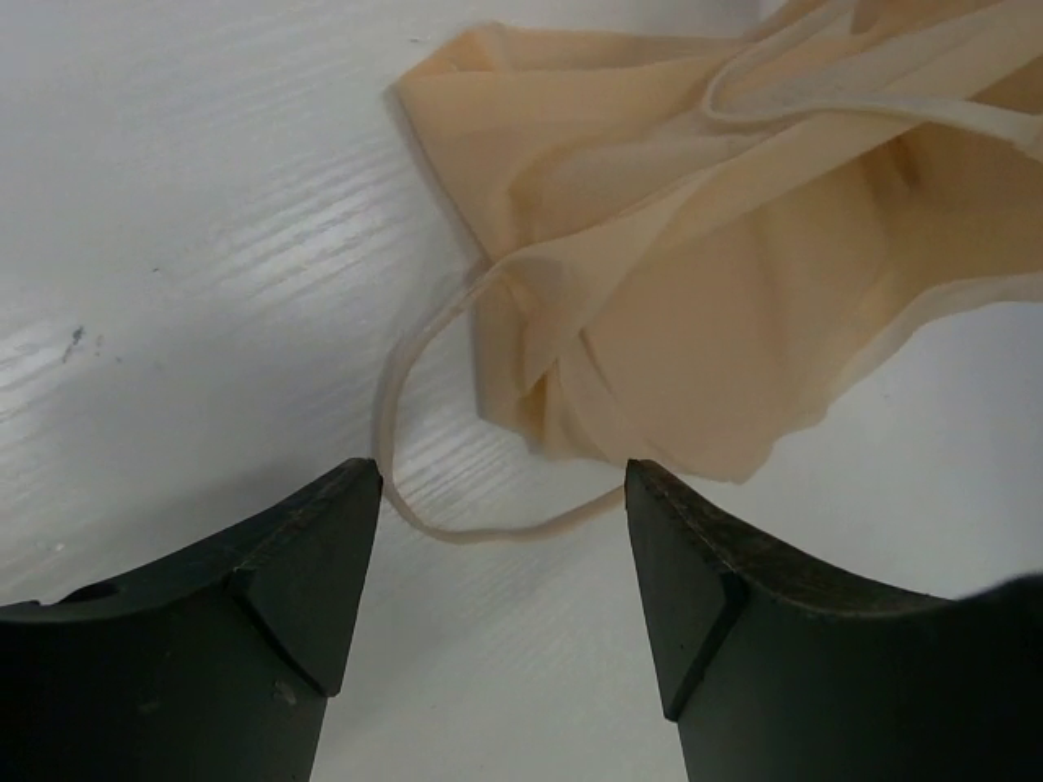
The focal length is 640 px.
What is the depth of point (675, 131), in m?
0.200
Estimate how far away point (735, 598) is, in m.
0.077
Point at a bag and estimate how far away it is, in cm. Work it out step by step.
Location: (805, 253)
Opposite edges: (710, 39), (710, 478)
Size in the image = 478 - 39 = 439 px
Real size ≈ 16.0 cm
Depth = focal length · real size / size in the image = 640 · 16.0 / 439 = 23.3 cm
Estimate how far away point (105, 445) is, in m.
0.146
